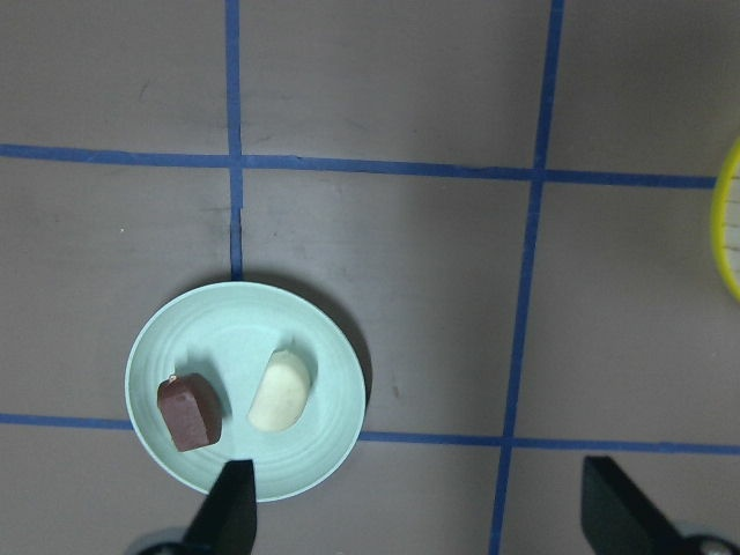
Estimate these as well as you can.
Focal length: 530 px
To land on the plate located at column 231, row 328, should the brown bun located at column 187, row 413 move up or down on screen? up
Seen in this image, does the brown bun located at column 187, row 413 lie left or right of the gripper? left
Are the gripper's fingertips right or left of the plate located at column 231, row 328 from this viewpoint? right
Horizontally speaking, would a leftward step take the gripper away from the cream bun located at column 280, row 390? no
